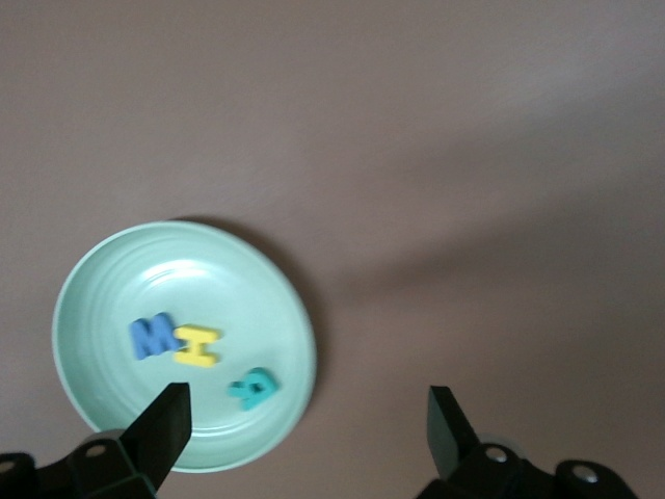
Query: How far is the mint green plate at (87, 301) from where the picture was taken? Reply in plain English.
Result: Roughly 311 mm.
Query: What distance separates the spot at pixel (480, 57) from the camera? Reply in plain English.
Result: The spot at pixel (480, 57) sits about 270 mm away.
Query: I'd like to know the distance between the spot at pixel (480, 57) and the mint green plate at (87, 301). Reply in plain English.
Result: I'd say 340 mm.
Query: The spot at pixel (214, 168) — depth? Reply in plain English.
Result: Looks like 298 mm.
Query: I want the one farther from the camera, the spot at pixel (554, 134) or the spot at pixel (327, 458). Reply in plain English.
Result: The spot at pixel (327, 458) is further.
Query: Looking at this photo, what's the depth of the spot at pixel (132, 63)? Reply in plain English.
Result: Roughly 289 mm.
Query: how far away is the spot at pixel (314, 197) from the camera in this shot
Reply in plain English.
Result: Somewhere near 296 mm.
